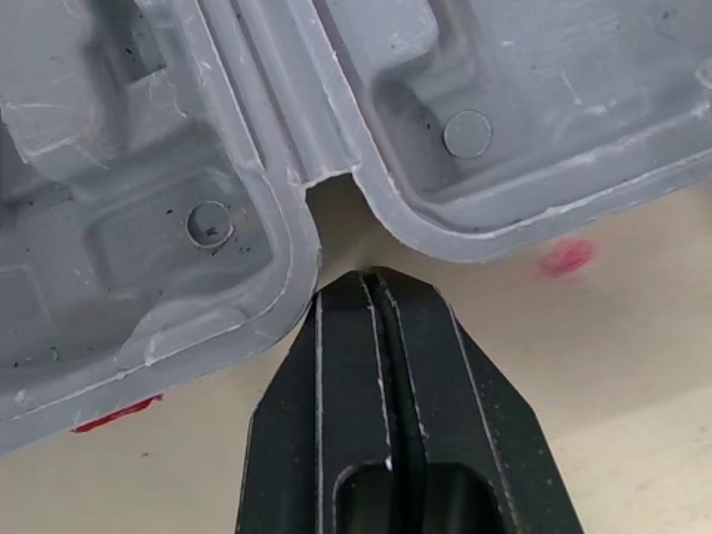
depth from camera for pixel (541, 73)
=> About 9.5 cm from the camera.
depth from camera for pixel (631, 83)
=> About 9.4 cm from the camera.
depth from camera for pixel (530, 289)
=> About 10.5 cm from the camera.
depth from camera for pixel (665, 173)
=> About 8.3 cm from the camera.
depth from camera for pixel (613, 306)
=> About 10.5 cm from the camera.
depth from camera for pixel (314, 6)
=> About 8.7 cm from the camera.
